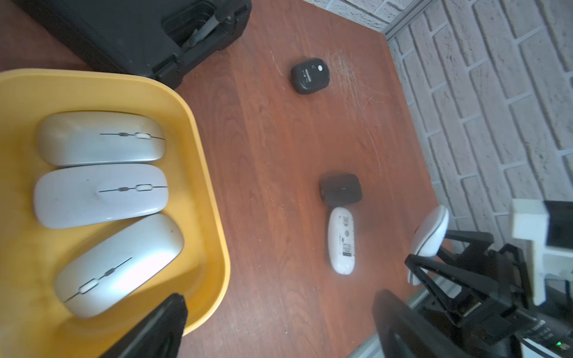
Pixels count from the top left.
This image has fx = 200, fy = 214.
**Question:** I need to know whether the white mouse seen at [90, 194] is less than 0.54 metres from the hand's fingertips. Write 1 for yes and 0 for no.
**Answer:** 1

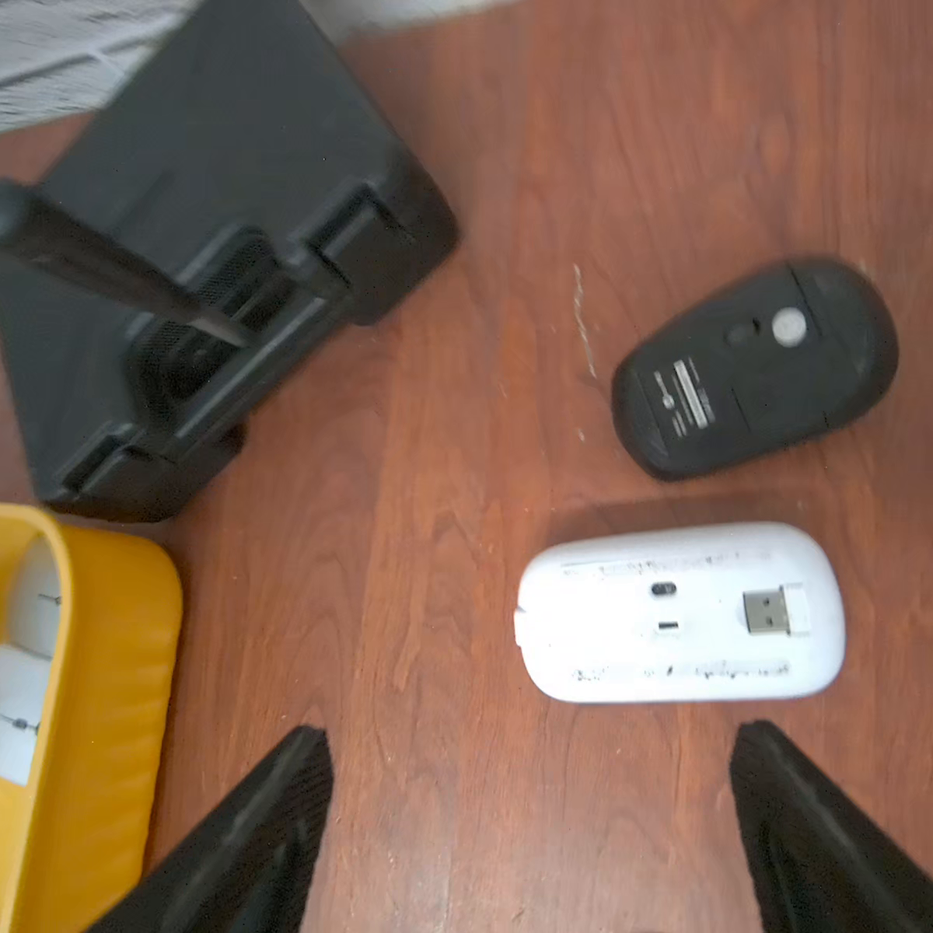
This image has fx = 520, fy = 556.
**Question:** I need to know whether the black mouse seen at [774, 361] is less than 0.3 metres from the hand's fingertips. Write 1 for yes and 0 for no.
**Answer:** 1

